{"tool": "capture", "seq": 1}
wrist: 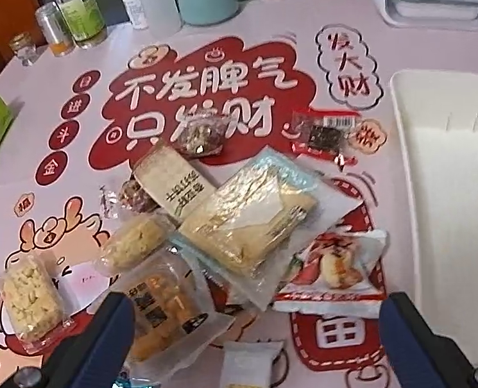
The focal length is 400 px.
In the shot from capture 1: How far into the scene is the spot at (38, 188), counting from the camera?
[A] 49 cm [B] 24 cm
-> A
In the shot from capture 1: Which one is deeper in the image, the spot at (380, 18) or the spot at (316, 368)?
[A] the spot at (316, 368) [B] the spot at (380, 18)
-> B
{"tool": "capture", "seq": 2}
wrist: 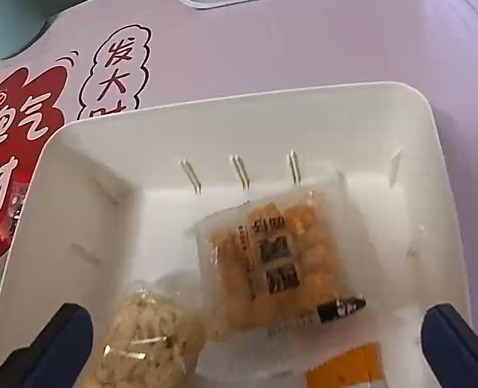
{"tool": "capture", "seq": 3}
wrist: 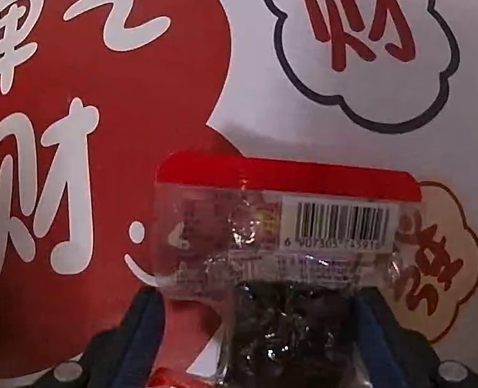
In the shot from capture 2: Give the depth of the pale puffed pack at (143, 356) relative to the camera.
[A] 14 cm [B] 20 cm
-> B
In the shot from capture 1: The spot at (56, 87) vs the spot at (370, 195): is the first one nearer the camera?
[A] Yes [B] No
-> B
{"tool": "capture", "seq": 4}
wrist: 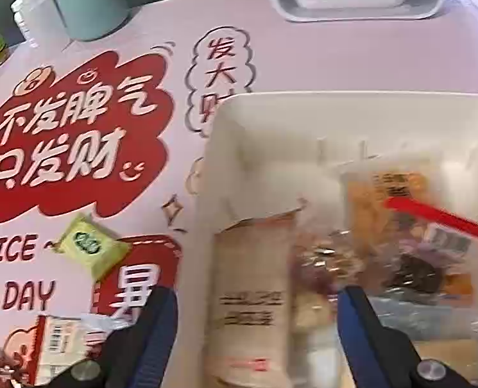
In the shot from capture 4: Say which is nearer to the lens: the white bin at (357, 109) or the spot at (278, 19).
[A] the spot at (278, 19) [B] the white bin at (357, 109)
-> B
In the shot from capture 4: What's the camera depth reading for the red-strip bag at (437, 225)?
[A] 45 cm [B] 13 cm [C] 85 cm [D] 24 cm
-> D
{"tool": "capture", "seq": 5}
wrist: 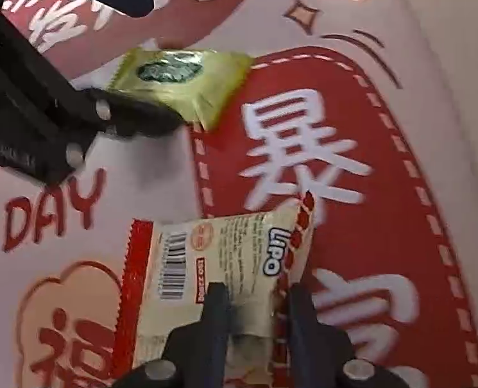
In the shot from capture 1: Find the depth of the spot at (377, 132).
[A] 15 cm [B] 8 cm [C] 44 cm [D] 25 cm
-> C
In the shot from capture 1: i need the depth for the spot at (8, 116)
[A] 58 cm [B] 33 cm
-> A
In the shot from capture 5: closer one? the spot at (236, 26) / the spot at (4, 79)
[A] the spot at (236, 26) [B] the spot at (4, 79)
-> B
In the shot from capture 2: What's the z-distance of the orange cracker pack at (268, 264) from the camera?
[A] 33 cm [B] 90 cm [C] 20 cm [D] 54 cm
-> C
